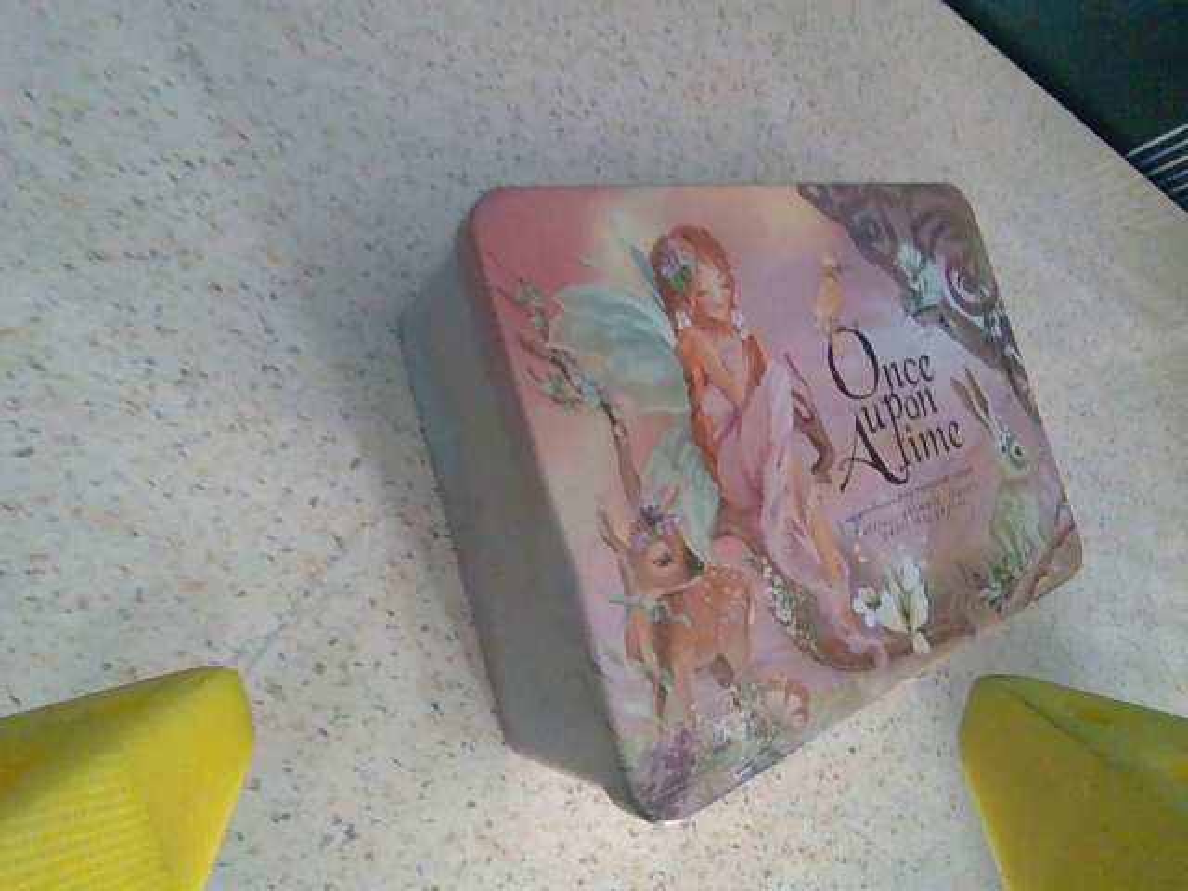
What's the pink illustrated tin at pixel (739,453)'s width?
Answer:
175 millimeters
